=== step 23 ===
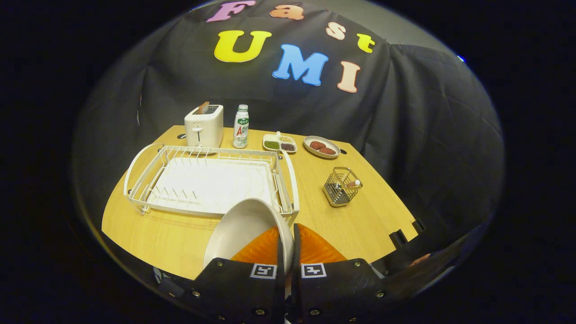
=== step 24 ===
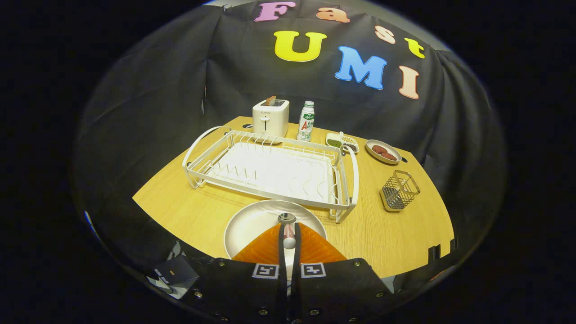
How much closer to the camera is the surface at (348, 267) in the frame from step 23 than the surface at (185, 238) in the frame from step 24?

15.2 centimeters

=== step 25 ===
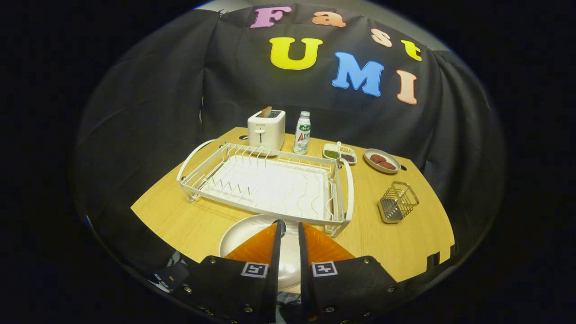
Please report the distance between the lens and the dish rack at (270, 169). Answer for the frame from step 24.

42.9 centimeters

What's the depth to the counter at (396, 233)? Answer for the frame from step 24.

25.9 centimeters

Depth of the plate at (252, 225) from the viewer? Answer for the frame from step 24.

26.0 centimeters

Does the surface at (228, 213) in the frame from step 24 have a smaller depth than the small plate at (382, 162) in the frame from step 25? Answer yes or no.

yes

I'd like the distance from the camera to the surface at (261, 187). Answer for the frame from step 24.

36.7 centimeters

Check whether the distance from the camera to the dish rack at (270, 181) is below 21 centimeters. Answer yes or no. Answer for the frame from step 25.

no

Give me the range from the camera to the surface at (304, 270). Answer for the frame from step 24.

6.1 centimeters

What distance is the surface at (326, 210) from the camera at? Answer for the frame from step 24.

32.7 centimeters

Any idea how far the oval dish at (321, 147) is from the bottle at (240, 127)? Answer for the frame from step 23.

38.8 centimeters

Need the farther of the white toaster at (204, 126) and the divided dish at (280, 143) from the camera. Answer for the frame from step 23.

the divided dish

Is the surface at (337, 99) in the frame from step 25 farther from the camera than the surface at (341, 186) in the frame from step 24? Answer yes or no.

yes

